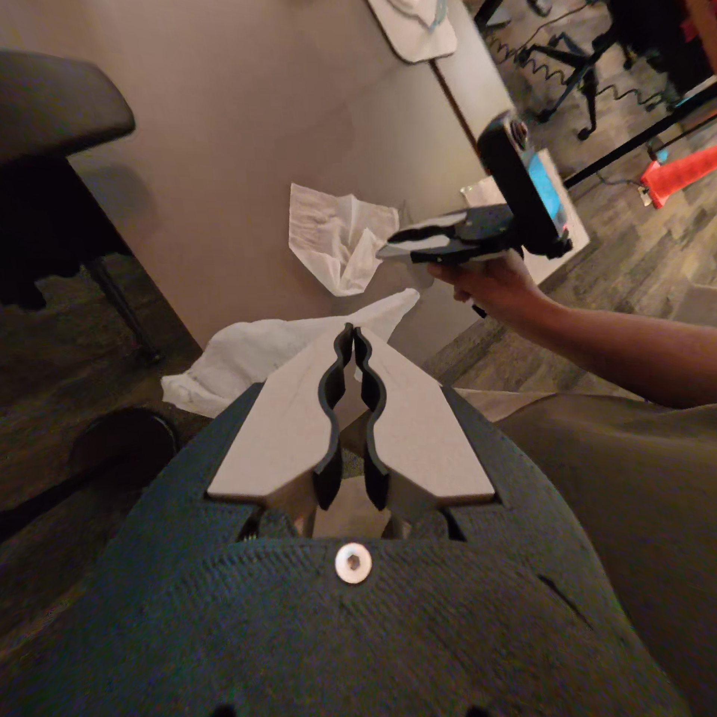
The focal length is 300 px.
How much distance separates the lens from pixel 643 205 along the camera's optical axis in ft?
7.50

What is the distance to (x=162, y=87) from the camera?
1.167 feet

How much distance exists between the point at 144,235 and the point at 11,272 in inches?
10.81

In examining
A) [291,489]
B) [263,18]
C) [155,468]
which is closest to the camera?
[291,489]

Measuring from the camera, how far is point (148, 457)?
0.86m

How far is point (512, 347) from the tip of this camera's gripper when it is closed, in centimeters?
159.8

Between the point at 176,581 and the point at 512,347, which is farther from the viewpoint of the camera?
the point at 512,347

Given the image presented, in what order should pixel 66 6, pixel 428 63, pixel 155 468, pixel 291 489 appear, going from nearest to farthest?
pixel 291 489
pixel 66 6
pixel 428 63
pixel 155 468

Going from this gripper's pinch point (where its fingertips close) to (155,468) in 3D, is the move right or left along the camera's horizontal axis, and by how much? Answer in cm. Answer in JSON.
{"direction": "left", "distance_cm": 58.7}

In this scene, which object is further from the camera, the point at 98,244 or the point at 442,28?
the point at 442,28

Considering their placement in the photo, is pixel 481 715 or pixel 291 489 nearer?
pixel 481 715

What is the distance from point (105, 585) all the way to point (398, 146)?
0.59 meters

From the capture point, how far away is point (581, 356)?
33.9 centimetres

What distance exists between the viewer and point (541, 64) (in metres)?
1.95

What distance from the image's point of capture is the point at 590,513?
0.676 feet

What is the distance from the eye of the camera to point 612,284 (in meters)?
1.98

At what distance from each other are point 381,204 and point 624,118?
3.20 meters

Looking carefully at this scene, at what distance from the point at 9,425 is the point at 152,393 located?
1.027 ft

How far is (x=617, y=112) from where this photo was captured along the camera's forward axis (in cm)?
229.0

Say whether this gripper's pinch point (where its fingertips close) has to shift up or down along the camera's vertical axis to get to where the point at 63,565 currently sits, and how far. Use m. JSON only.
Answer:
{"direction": "down", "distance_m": 0.554}

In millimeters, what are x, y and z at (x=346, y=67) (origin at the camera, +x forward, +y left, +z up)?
(467, 19, 452)

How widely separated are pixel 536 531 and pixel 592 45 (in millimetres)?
2711

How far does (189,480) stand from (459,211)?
38.9 centimetres

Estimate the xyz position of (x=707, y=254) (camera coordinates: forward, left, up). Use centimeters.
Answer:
(265.5, -307.7, 91.5)

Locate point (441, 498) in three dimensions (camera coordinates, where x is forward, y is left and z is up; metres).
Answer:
(0.064, -0.018, -0.030)

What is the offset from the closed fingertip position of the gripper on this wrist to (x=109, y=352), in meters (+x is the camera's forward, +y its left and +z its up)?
(0.724, 0.724, 0.004)

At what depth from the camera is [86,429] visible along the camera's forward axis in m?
0.82
